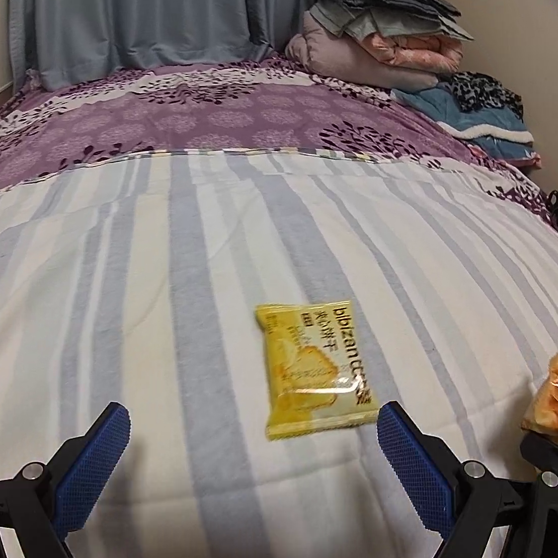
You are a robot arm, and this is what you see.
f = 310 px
- From this photo, how wide is the tan crinkled waffle packet at (317, 374) in cm?
- 4.8 centimetres.
- Which of the two, the tan crinkled waffle packet at (317, 374) or the purple floral sheet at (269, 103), is further from the camera?
- The purple floral sheet.
- Checking: how far is the tan crinkled waffle packet at (317, 374) from the purple floral sheet at (269, 103) in cm?
- 73.3 centimetres.
